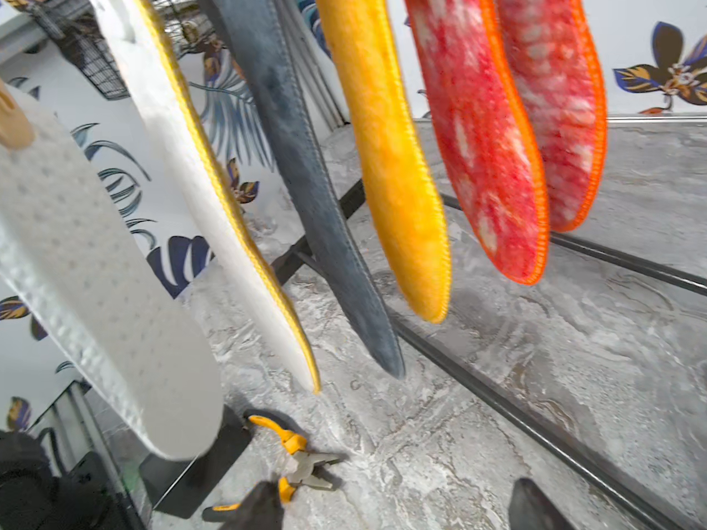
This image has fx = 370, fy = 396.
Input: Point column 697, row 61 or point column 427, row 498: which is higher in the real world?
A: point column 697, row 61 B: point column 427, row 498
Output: A
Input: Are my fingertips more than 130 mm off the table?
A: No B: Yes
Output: B
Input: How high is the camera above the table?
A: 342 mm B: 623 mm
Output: A
